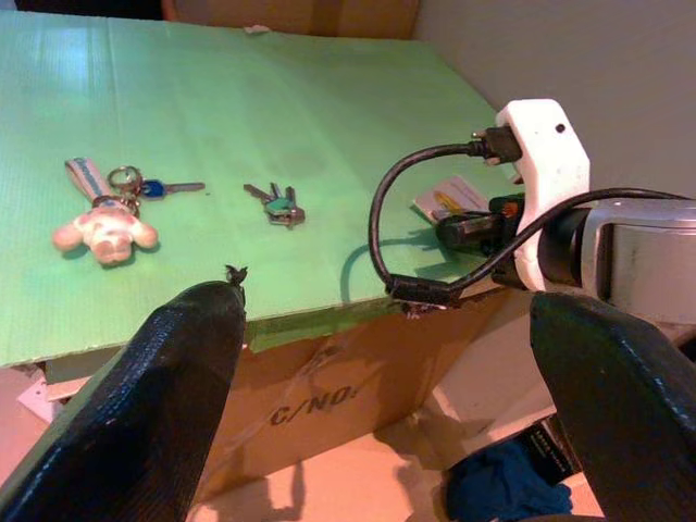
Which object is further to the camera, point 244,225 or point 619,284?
point 244,225

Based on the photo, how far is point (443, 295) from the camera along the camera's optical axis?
0.738ft

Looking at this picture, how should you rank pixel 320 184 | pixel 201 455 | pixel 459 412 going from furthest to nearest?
pixel 459 412, pixel 320 184, pixel 201 455

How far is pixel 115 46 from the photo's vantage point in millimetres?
455

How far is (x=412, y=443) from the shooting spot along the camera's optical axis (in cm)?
85.7

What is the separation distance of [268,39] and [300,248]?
0.375m

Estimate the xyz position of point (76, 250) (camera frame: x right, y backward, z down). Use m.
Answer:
(-0.164, -0.260, -0.008)

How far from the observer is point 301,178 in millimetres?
364

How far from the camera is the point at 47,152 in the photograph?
31.5cm

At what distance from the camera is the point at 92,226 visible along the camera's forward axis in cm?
24.9

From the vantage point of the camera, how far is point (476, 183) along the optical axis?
42.1cm

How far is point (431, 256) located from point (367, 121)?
0.197m

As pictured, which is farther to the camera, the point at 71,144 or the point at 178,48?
the point at 178,48

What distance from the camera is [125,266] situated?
0.260m

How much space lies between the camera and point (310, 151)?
1.299 feet

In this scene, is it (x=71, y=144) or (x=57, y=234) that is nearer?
(x=57, y=234)

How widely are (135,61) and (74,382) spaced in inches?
13.55

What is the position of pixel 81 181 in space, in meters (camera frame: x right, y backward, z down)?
(-0.183, -0.294, -0.057)

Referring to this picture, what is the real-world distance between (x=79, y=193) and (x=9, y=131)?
0.094 m

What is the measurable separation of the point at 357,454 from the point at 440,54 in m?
0.700

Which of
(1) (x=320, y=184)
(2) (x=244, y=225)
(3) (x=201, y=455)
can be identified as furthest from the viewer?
(1) (x=320, y=184)

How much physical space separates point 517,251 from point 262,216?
0.176 metres

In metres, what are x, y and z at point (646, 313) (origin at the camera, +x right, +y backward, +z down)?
(0.136, -0.202, 0.023)
